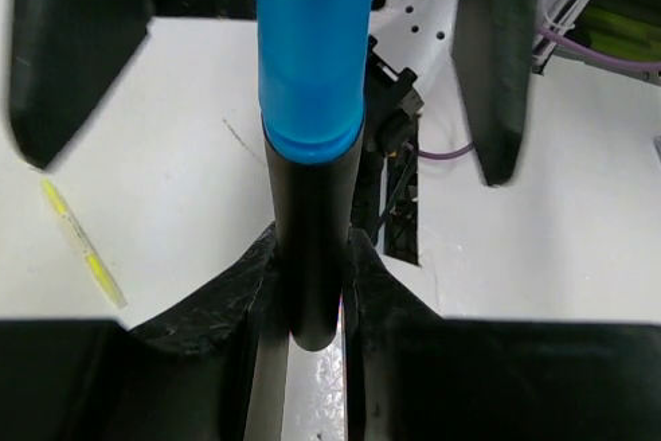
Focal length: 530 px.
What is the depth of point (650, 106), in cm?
78.5
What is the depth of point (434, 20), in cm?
43.4
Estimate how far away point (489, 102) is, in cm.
9.1
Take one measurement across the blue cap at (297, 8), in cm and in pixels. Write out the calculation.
Actual size: about 1.4 cm
Edges: (258, 8), (370, 8)
Size in pixels = 370 - 258 = 112 px
